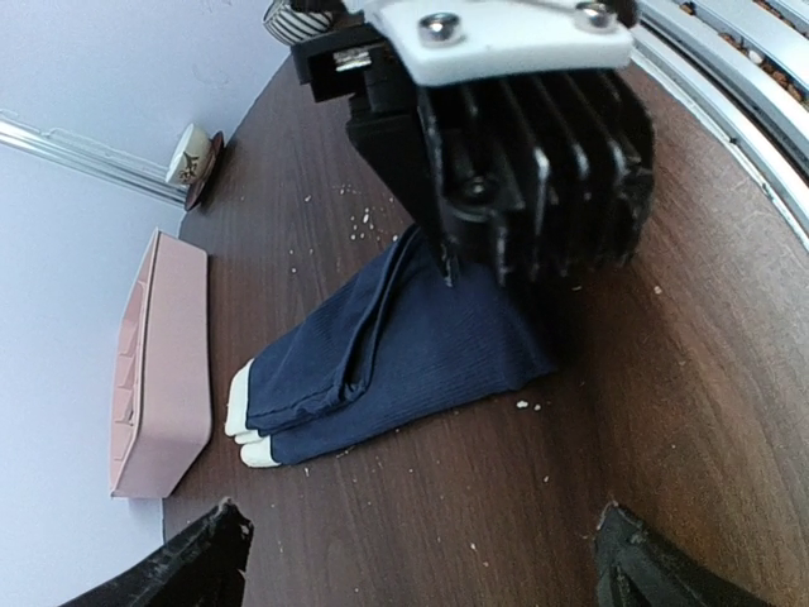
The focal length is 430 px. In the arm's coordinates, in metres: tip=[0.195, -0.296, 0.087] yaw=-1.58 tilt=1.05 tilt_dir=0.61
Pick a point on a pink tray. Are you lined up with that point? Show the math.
Pink tray: pixel (161, 395)
Going straight down, the gripper lands at: (562, 508)
Offset right in the image ~ -0.356 m
Offset up in the image ~ 0.069 m
Image right, in the arm's axes = (cos(yaw), sin(yaw)) = (cos(-1.58), sin(-1.58)) = (-0.009, -1.000)
Image up, in the arm's axes = (-sin(yaw), cos(yaw)) = (1.000, -0.009)
Move = offset right * image right + offset up * image up = -0.356 * (-0.009, -1.000) + 0.069 * (1.000, -0.009) = (0.072, 0.355) m
New position = tip + move = (0.195, -0.296) + (0.072, 0.355) = (0.267, 0.059) m
Distance to move = sqrt(0.072**2 + 0.355**2) = 0.362 m
Lined up (within 0.02 m)? 0.362 >= 0.02, so no
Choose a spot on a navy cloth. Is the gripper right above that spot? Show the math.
Navy cloth: pixel (402, 347)
Going straight down, the gripper lands at: (562, 508)
Offset right in the image ~ -0.073 m
Offset up in the image ~ 0.075 m
Image right, in the arm's axes = (cos(yaw), sin(yaw)) = (cos(-1.58), sin(-1.58)) = (-0.009, -1.000)
Image up, in the arm's axes = (-sin(yaw), cos(yaw)) = (1.000, -0.009)
Move = offset right * image right + offset up * image up = -0.073 * (-0.009, -1.000) + 0.075 * (1.000, -0.009) = (0.076, 0.072) m
New position = tip + move = (0.195, -0.296) + (0.076, 0.072) = (0.271, -0.224) m
Distance to move = sqrt(0.076**2 + 0.072**2) = 0.105 m
Lined up (within 0.02 m)? 0.105 >= 0.02, so no
